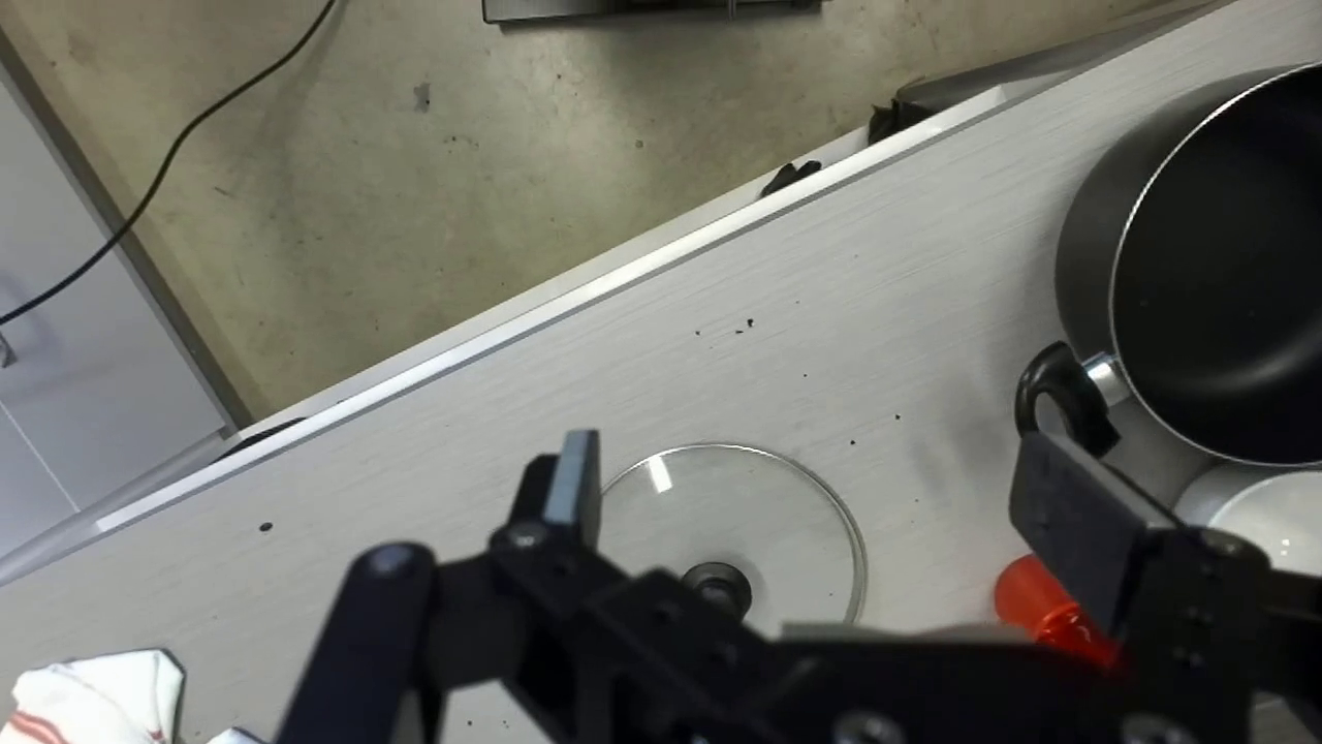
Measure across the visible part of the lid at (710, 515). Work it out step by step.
Real span: about 22.7 cm
Edge pixels: (620, 474), (862, 585)
Span in the image = sqrt((862 - 620)^2 + (585 - 474)^2) = 266 px
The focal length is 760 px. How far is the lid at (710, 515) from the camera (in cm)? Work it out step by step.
Distance from the camera = focal length * real span / span in the image = 760 * 22.7 / 266 = 64.9 cm
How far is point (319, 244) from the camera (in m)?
1.568
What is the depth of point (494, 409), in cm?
62.2
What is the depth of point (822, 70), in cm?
142.0
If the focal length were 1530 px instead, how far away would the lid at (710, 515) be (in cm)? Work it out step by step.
Distance from the camera = focal length * real span / span in the image = 1530 * 22.7 / 266 = 130.6 cm
